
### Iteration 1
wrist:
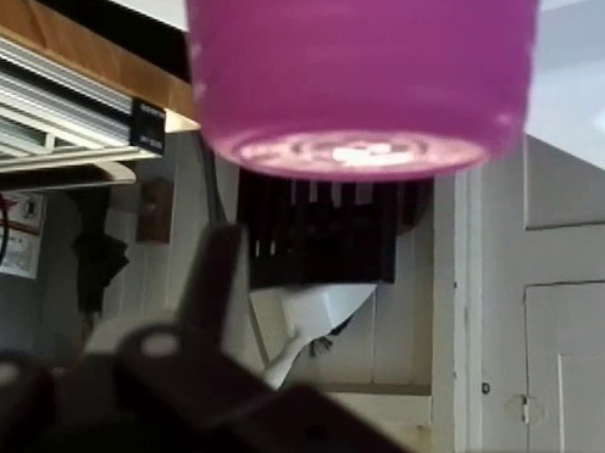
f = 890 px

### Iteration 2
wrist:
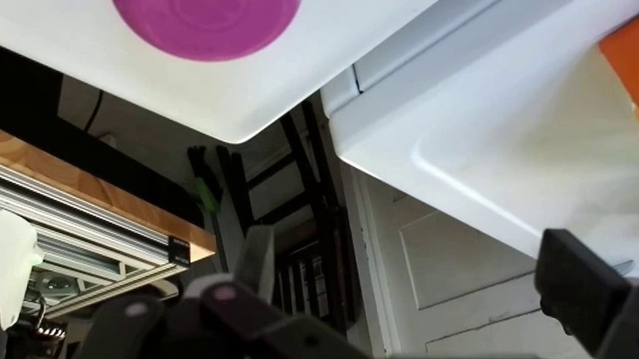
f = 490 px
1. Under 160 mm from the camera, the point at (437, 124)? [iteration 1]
Yes.
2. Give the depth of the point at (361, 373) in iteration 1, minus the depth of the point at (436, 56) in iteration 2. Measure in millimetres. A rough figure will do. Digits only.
1273
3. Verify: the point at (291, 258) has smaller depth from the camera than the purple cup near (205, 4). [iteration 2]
No.
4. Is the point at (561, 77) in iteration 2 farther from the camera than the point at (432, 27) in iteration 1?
Yes.
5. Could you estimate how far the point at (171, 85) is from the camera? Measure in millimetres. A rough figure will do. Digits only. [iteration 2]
291
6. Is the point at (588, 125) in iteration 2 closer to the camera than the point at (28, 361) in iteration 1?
No.
